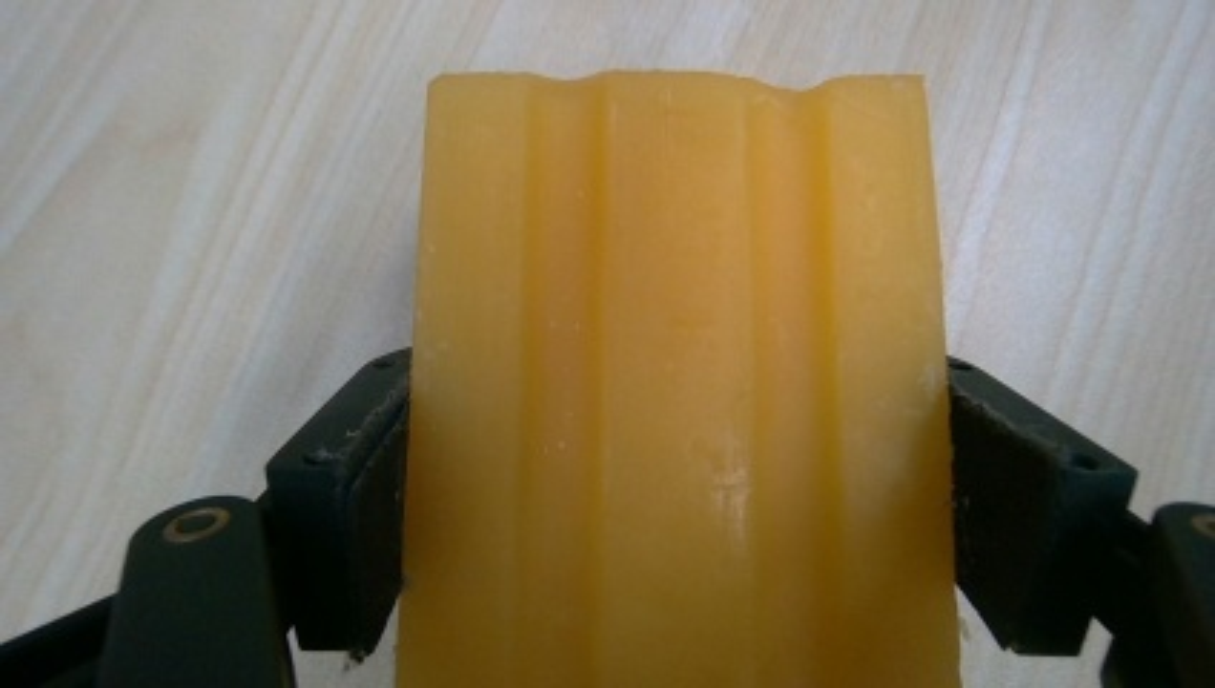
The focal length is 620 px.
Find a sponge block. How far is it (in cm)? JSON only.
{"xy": [674, 388], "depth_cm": 7.2}
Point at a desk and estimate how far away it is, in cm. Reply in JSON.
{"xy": [187, 184], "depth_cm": 12.9}
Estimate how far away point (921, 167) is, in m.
0.079
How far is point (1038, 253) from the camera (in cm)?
11.7
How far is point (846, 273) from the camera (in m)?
0.075
